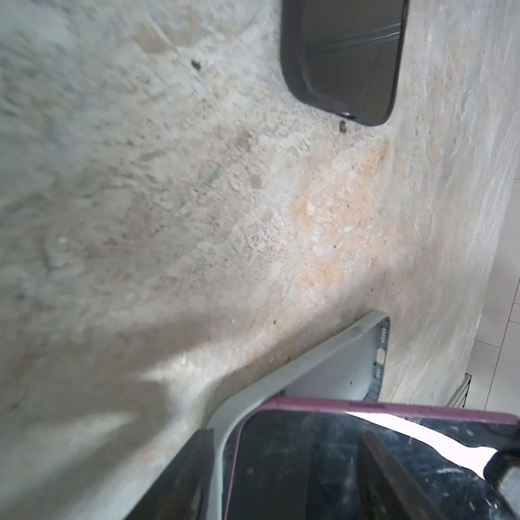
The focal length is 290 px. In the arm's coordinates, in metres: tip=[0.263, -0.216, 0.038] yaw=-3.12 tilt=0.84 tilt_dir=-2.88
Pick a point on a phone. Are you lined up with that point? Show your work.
Phone: pixel (290, 448)
Spot straight below the gripper: (237, 409)
Error right in the picture ≈ 0.018 m
Error up in the picture ≈ -0.023 m
Picture right, in the arm's axes = (cos(yaw), sin(yaw)) = (cos(-3.12), sin(-3.12)) = (-1.000, -0.022)
Picture up, in the arm's axes = (-sin(yaw), cos(yaw)) = (0.022, -1.000)
Move = error right × picture right + error up × picture up = 0.018 × (-1.000, -0.022) + (-0.023) × (0.022, -1.000) = (-0.019, 0.023) m
Target = tip + move = (0.263, -0.216) + (-0.019, 0.023) = (0.244, -0.193) m
Distance to move = √((-0.019)² + 0.023²) = 0.030 m
Lined up (within 0.02 m)? 0.030 ≥ 0.02, so no
